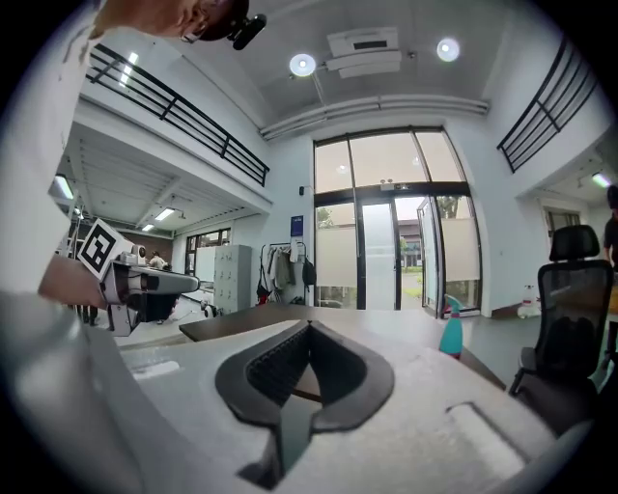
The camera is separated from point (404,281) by 266 centimeters.
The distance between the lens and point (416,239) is 270 centimeters.
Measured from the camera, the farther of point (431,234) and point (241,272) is point (241,272).
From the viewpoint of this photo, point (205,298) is 381 centimeters away.
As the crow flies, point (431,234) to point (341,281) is 209 centimeters.
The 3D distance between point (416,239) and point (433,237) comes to 36 centimeters.
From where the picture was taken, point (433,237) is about 237 centimeters away.
